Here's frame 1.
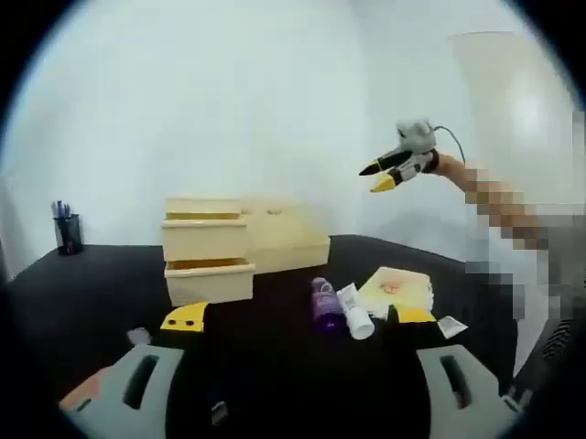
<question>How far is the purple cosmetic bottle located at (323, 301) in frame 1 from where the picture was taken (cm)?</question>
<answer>23.2 centimeters</answer>
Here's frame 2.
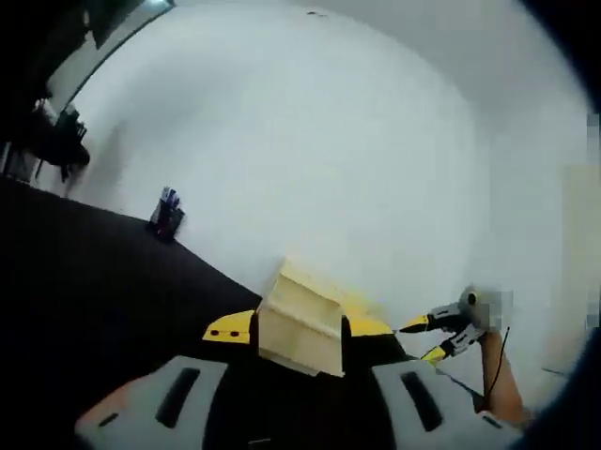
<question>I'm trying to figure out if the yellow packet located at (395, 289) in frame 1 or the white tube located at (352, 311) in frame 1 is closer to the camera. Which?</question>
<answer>the white tube</answer>
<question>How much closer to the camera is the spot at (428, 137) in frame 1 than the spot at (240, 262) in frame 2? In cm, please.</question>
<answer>28.2 centimeters</answer>
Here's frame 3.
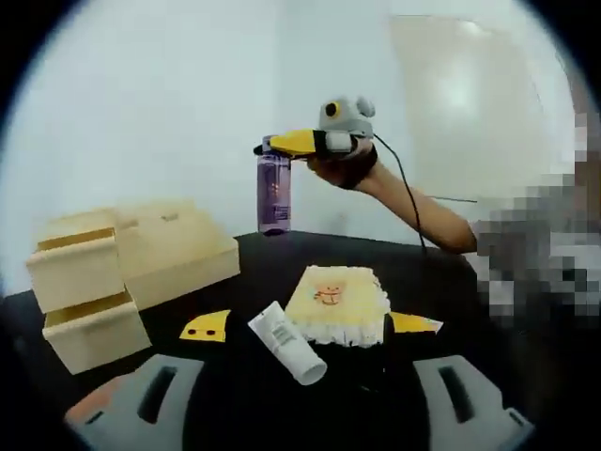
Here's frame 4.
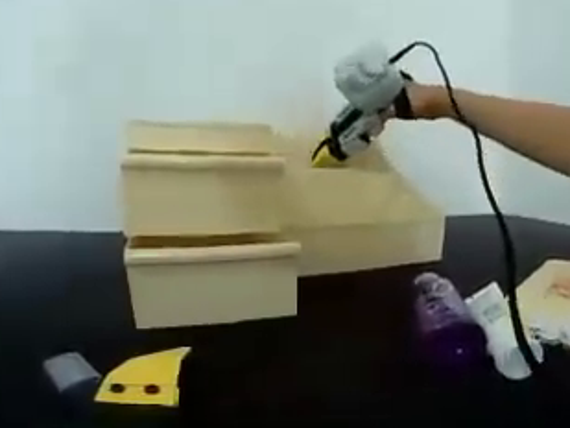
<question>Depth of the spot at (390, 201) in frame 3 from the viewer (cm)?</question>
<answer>31.8 centimeters</answer>
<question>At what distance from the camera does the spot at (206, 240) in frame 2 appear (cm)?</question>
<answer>56.7 centimeters</answer>
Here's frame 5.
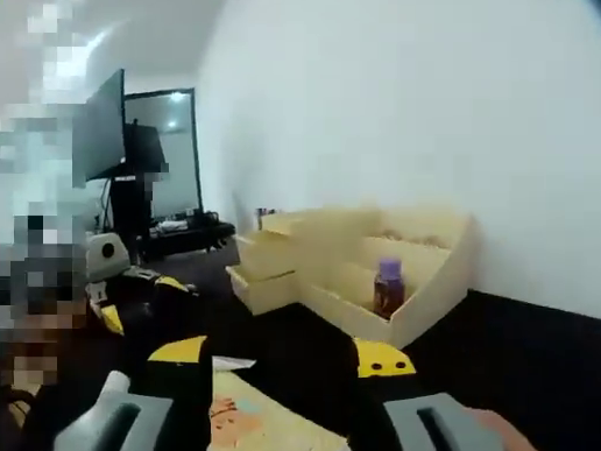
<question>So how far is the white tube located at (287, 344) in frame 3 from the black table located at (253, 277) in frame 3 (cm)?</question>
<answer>20.5 centimeters</answer>
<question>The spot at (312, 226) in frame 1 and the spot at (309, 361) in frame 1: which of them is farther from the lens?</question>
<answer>the spot at (312, 226) in frame 1</answer>
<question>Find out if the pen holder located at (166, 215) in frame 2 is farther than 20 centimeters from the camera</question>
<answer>yes</answer>
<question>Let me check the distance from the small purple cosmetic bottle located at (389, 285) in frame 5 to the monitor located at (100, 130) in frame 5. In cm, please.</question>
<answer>103.5 centimeters</answer>
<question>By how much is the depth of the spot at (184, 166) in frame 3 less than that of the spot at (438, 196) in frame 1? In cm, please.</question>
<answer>7.6 centimeters</answer>
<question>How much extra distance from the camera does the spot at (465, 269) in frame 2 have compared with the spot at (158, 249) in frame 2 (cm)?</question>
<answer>26.4 centimeters</answer>
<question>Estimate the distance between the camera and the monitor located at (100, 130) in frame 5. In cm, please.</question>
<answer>65.7 centimeters</answer>
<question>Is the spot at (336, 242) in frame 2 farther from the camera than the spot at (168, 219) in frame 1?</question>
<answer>yes</answer>
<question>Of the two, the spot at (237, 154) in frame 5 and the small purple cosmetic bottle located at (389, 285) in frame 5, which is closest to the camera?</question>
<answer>the small purple cosmetic bottle located at (389, 285) in frame 5</answer>
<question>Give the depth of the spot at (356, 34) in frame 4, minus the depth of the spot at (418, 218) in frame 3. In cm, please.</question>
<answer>29.3 centimeters</answer>
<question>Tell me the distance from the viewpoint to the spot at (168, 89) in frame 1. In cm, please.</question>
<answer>38.1 centimeters</answer>
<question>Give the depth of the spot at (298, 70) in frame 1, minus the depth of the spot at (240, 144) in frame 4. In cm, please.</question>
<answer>22.9 centimeters</answer>
